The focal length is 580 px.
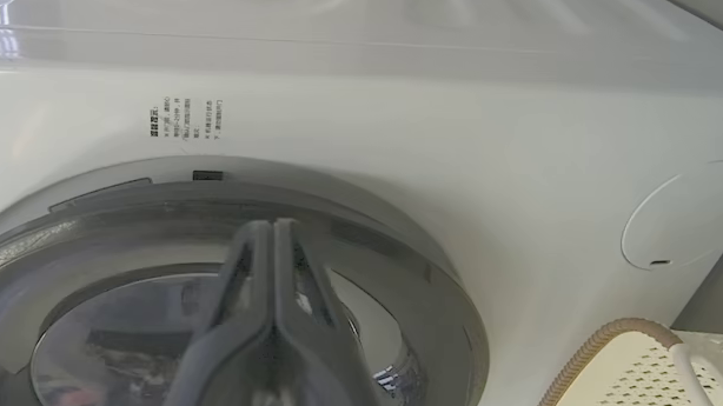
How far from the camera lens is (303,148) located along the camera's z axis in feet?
1.134

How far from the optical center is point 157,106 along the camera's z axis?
12.32 inches

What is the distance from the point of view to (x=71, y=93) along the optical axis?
0.978ft

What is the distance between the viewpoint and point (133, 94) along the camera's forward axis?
0.307 meters

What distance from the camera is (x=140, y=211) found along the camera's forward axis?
0.310 meters

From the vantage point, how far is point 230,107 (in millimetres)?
323

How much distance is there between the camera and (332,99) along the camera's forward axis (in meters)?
0.334
